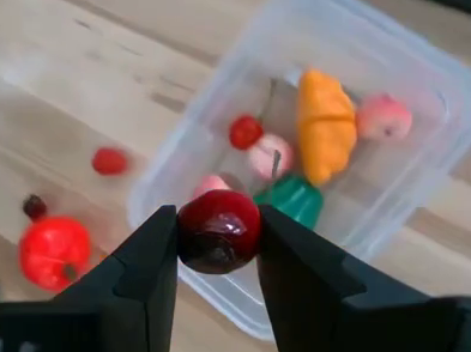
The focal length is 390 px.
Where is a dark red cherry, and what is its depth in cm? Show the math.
Pixel: (217, 230)
Opposite edges: (219, 189), (219, 274)
Apparent size = 274 − 189 = 85 px
Actual size ≈ 2.2 cm
Distance from the camera = focal length × actual size ÷ apparent size = 390 × 2.2 ÷ 85 = 10.1 cm
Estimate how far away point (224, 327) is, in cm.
30.6
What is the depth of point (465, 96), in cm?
25.2
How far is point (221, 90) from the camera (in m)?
0.300
